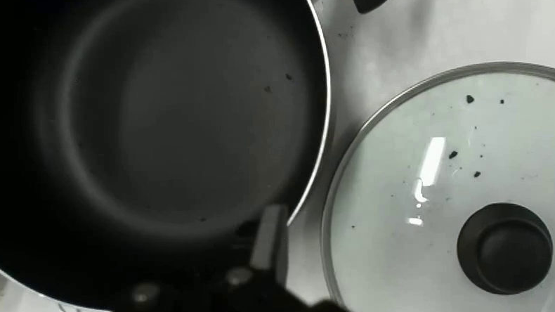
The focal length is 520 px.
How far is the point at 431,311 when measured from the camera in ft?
1.225

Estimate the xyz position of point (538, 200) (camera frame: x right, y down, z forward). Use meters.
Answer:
(0.187, 0.032, 0.354)

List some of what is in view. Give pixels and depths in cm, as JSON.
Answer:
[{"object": "black knob", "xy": [505, 253], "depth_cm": 33.6}]

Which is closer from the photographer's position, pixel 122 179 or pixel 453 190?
pixel 453 190

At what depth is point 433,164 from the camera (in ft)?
1.210

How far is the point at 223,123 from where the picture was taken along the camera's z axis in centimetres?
40.2

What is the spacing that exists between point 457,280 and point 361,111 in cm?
14.4

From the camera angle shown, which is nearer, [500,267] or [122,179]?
[500,267]

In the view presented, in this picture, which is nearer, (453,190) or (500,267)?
(500,267)

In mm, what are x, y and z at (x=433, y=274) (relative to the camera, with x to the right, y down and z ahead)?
(116, 88, 372)

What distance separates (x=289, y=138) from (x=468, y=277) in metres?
0.166

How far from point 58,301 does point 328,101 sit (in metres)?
0.199

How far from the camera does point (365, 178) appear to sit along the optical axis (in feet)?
1.248

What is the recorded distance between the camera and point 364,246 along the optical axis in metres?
0.382

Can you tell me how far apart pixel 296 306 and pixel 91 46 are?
0.369 meters

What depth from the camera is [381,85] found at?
378 mm

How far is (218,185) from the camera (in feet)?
1.326

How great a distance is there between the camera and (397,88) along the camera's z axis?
376mm
